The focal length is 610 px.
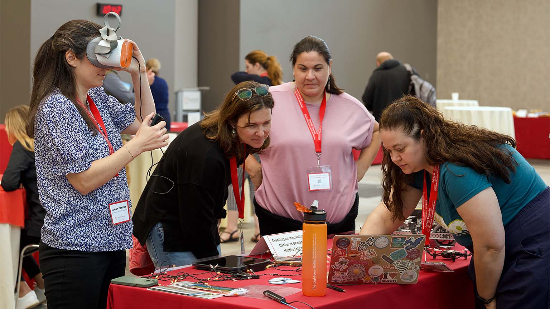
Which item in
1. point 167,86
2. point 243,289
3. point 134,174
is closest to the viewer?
point 243,289

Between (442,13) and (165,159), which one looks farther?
(442,13)

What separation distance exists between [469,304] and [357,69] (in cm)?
937

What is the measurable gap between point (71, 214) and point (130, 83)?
16.6 ft

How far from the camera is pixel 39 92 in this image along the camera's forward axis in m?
1.75

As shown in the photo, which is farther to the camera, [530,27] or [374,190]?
[530,27]

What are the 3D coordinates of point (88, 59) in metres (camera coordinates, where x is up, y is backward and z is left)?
(0.27, -1.75, 0.54)

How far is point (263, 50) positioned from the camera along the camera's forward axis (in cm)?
943

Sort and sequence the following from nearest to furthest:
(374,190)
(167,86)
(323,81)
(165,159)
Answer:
(165,159) < (323,81) < (167,86) < (374,190)

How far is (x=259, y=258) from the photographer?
6.73ft

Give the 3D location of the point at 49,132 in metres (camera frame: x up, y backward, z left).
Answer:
(0.06, -1.68, 0.63)

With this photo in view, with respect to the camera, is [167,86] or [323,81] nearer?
[323,81]

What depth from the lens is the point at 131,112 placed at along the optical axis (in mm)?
2049

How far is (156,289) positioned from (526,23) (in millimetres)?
12775

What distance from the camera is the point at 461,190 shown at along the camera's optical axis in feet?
5.59

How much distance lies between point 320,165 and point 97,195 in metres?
0.97

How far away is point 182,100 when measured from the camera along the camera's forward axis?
8.80 meters

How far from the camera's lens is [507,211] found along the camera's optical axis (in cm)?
181

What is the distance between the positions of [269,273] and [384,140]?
0.54 metres

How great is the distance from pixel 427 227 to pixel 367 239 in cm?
36

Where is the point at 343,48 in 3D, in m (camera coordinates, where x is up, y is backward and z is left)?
(1.90, -10.89, -1.24)

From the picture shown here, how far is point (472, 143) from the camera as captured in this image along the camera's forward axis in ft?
5.85

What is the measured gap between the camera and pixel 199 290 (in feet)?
5.39
